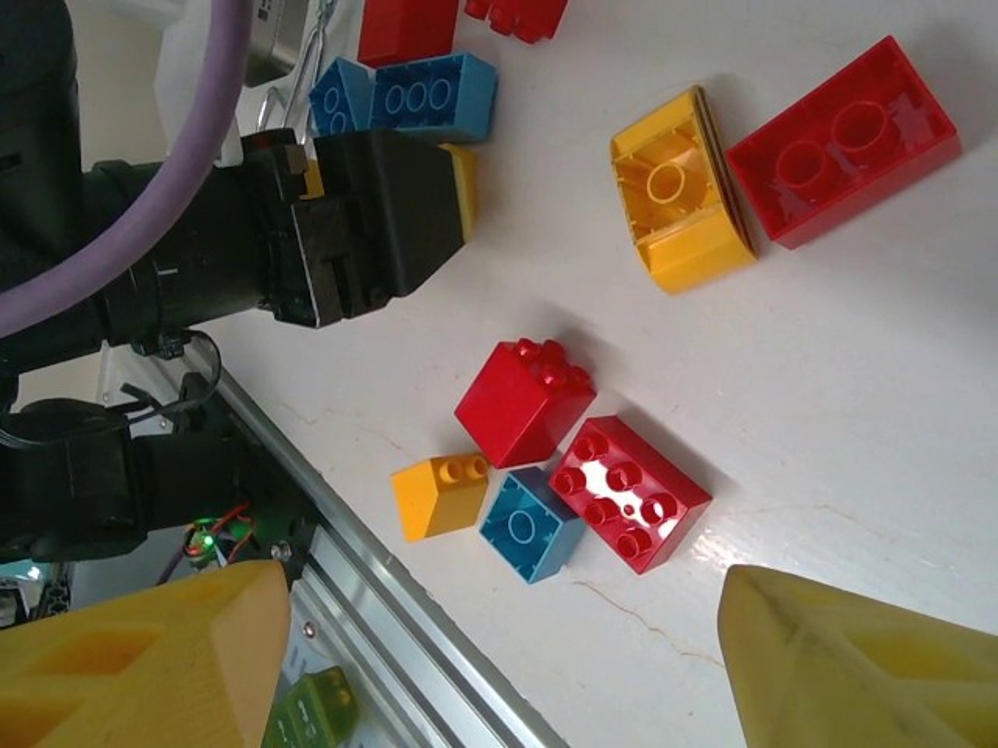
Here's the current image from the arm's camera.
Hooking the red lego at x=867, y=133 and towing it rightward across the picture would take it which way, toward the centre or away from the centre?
away from the centre
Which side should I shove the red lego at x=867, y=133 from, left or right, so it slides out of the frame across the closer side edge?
left
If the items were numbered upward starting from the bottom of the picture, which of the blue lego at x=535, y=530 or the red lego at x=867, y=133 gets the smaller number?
the blue lego
